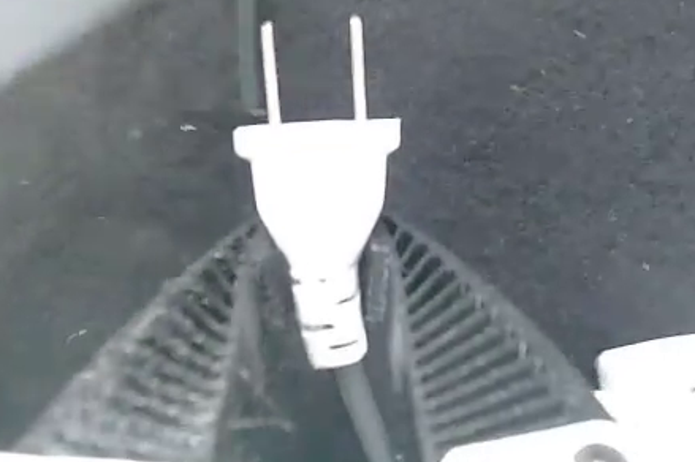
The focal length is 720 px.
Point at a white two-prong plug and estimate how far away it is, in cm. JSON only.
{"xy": [315, 187], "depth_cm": 11.8}
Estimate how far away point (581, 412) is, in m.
0.084
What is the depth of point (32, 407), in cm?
17.5
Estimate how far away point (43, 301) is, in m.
0.180
